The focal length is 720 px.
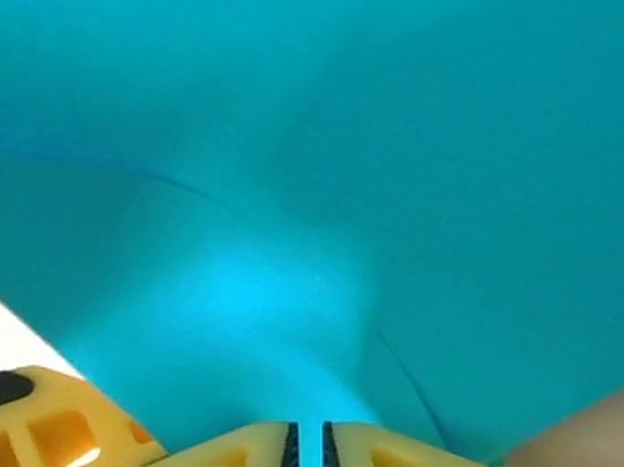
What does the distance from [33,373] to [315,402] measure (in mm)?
58

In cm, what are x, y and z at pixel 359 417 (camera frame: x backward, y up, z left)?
(-10.3, -2.6, -0.7)

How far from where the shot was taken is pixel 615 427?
8.2cm

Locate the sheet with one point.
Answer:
(419, 53)

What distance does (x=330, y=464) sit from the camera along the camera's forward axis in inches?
3.21

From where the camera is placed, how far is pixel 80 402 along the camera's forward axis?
131 mm

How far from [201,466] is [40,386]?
63 millimetres

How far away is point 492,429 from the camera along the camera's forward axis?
9.1 cm

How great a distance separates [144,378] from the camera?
109 mm

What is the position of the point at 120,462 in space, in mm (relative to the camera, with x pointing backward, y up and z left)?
(-127, -40, 33)

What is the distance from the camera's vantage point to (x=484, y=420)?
3.61 inches

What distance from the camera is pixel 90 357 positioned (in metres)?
0.108

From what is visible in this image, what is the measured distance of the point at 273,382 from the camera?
4.08 inches
